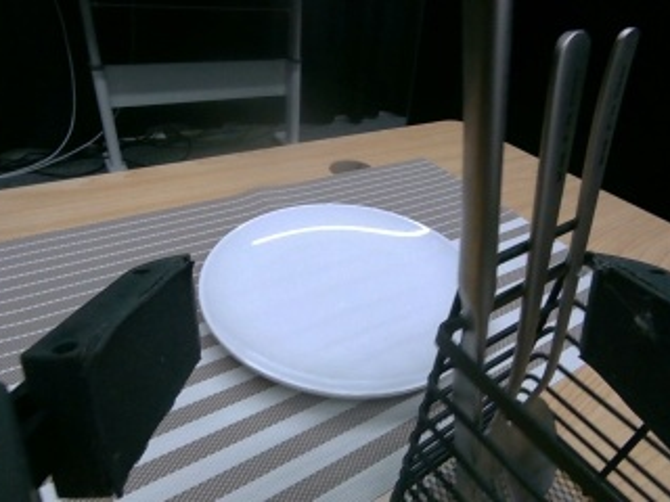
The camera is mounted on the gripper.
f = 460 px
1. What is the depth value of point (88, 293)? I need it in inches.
12.3
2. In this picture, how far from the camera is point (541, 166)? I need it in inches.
5.0
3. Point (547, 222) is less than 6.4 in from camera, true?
Yep.
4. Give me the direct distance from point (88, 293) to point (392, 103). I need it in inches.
97.0
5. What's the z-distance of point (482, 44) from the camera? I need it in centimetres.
9.1
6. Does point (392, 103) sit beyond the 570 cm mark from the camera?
Nope.
